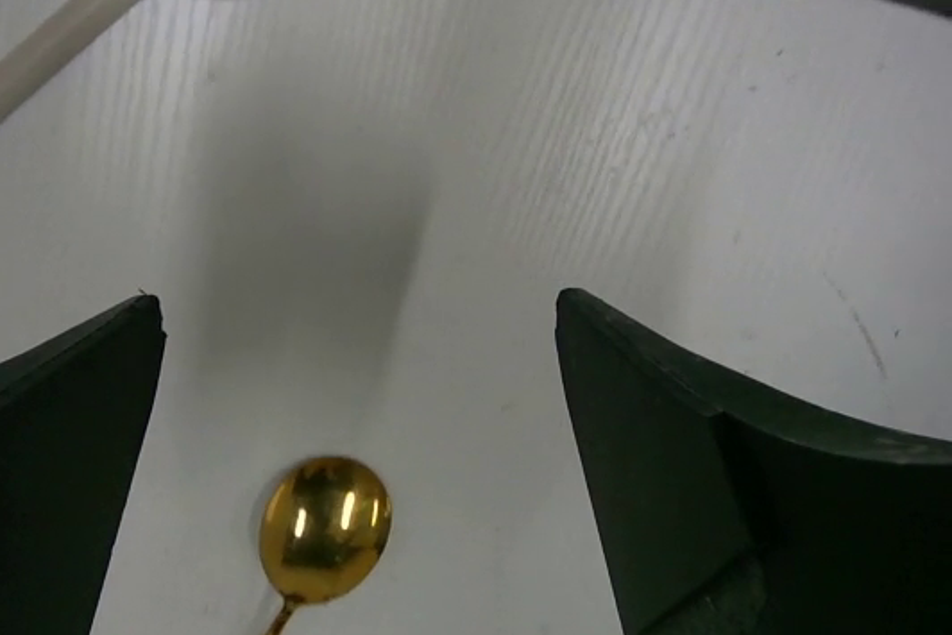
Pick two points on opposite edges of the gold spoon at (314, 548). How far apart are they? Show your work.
True span ~ 3.9 cm
Edge pixels: (258, 548), (383, 548)
Apparent span = 383 - 258 = 125 px
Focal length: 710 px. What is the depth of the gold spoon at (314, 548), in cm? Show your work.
Distance = focal length * true span / apparent span = 710 * 3.9 / 125 = 22.2 cm
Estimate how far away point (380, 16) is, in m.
0.187
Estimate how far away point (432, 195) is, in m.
0.200
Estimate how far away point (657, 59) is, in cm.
19.4
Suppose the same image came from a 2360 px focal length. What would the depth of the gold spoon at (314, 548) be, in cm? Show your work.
Distance = focal length * true span / apparent span = 2360 * 3.9 / 125 = 73.6 cm
